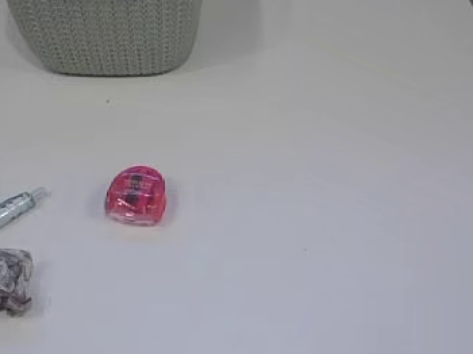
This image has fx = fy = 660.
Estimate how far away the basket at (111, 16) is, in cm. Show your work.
Actual size ~ 13.6 cm
Edge pixels: (12, 16), (199, 16)
Size in the image = 199 - 12 = 187 px
Depth = focal length * actual size / size in the image = 660 * 13.6 / 187 = 48.0 cm
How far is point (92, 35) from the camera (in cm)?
48.7
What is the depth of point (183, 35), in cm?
50.6
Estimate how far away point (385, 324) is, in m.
0.39
